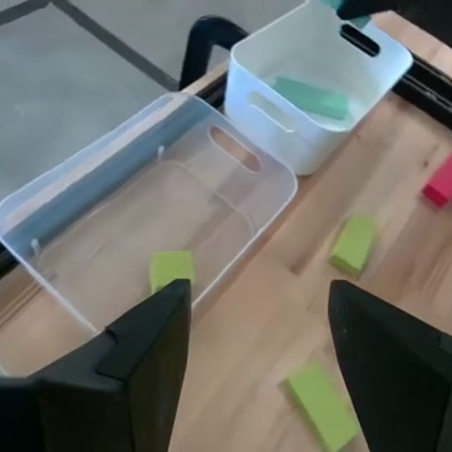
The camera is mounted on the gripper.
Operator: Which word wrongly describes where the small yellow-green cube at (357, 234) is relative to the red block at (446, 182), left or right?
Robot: Right.
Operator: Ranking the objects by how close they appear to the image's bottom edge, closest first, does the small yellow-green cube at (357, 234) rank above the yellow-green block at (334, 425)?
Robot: No.
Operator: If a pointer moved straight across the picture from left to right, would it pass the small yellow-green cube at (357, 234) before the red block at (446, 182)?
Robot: Yes.
